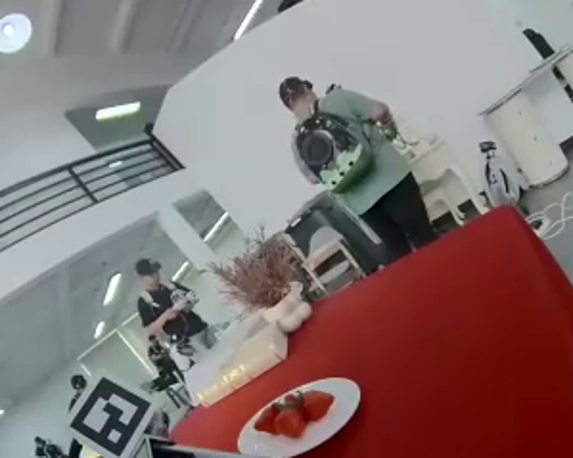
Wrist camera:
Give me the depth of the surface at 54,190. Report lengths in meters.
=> 3.02
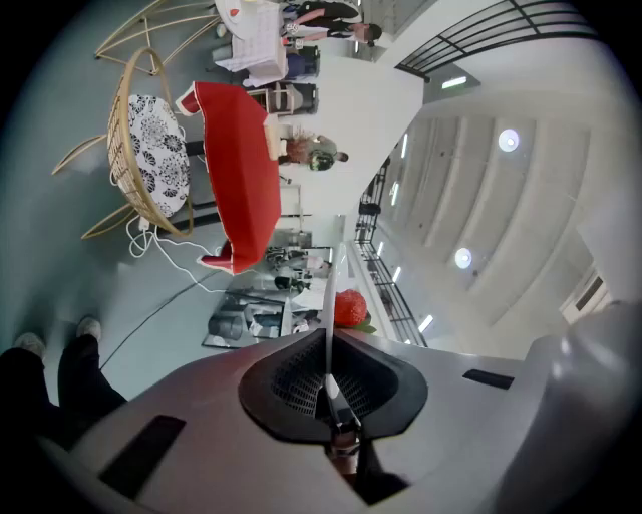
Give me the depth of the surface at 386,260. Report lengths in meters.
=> 6.82
